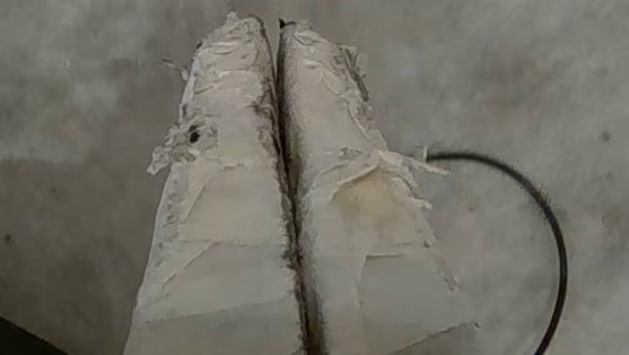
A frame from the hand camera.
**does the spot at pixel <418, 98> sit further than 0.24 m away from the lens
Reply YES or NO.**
YES.

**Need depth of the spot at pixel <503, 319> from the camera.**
About 0.626 m.

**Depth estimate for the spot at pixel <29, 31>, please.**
About 0.547 m.

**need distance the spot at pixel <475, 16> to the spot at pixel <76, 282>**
About 0.383 m.

